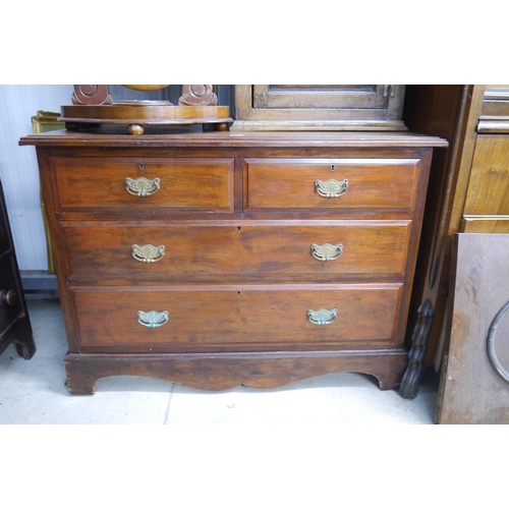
How long is the brass escutcheon at <142, 186> from one end to the other? [metres] Reply in plain English.
Tip to tip, the brass escutcheon at <142, 186> measures about 0.09 meters.

Going by actual dimensions, which is the bigger object here, the turned wooden leg at <417, 352> or the wooden moulding at <232, 369>? Reply in plain English.
Of the turned wooden leg at <417, 352> and the wooden moulding at <232, 369>, the one you would call bigger is the wooden moulding.

Regardless of distance from the camera, is the wooden cabinet at <234, 253> or the brass hardware at <331, 187> bigger? Reply in plain English.
The bigger of the two, the wooden cabinet at <234, 253> or the brass hardware at <331, 187>, is the wooden cabinet.

Roughly how long would you say the drawer front at <235, 248> is? [metres] Reply in plain English.
Physically, the drawer front at <235, 248> is about 0.98 meters in length.

